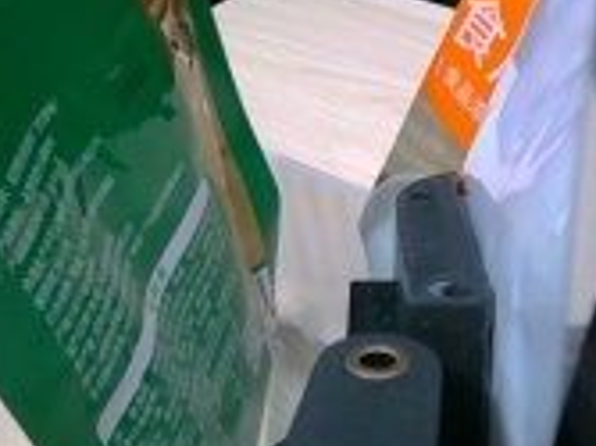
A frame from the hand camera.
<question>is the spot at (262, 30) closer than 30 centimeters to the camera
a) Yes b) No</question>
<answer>b)</answer>
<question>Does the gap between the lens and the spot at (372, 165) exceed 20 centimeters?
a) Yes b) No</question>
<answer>a)</answer>
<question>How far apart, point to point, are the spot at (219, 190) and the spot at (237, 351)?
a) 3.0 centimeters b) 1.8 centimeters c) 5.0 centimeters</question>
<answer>c)</answer>
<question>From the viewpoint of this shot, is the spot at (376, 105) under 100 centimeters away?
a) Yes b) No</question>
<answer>a)</answer>
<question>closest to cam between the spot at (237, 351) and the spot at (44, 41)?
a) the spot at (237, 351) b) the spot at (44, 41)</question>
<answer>b)</answer>
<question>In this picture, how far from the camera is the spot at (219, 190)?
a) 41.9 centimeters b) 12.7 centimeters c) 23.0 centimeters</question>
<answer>c)</answer>
